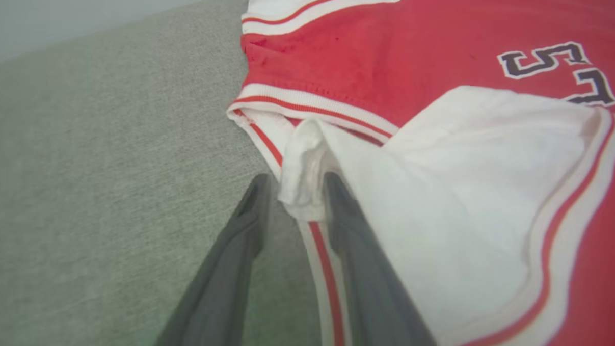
(1) What's the depth of the point at x=153, y=260 in this frame?
Solution: roughly 10.4 centimetres
(2) From where this photo was taken, how far away is the point at x=143, y=253?
Solution: roughly 10.6 centimetres
(3) What distance separates the point at x=338, y=85 from the camera?
Solution: roughly 13.7 centimetres
(4) please estimate depth for the point at x=188, y=273
Solution: roughly 10.1 centimetres
(5) Let me know the depth of the point at x=406, y=98.
Solution: roughly 13.7 centimetres
